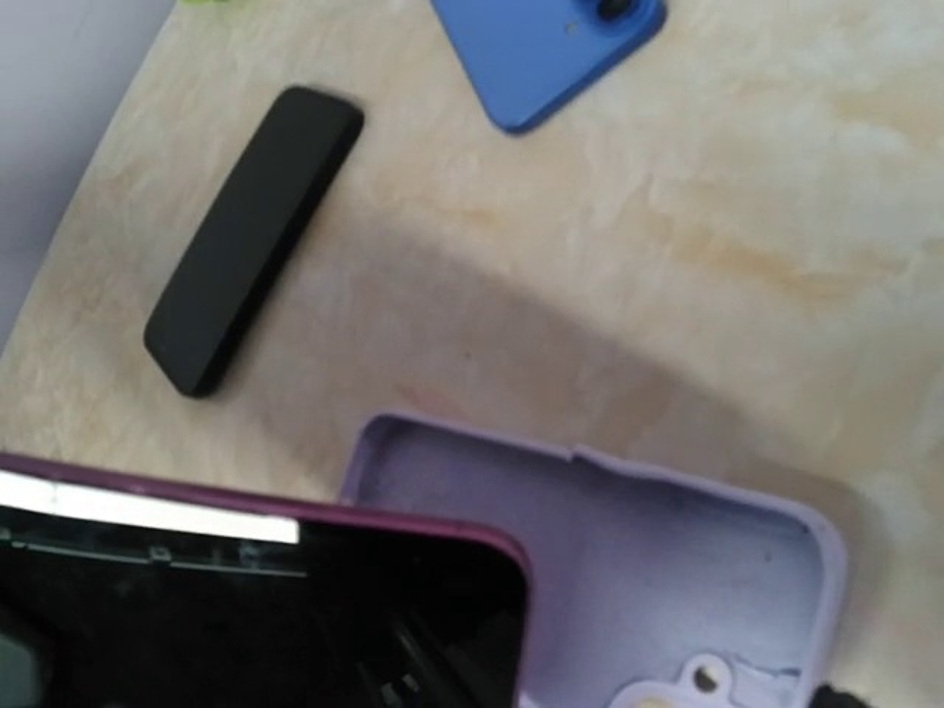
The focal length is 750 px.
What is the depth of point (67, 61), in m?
0.512
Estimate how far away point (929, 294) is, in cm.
15.5
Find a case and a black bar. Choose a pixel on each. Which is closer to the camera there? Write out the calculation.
Case: at (693, 577), depth ≈ 17.0 cm
Black bar: at (254, 238), depth ≈ 31.8 cm
Comparison: 17.0 < 31.8
Answer: case
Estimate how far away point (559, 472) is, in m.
0.202
